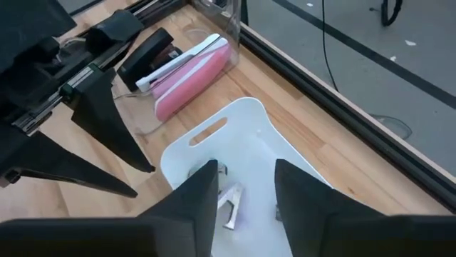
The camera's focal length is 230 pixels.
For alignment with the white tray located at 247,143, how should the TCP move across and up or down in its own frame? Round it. right by 2 centimetres, then down by 8 centimetres
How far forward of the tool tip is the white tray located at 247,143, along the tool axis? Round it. 21 centimetres
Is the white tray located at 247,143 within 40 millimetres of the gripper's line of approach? nope
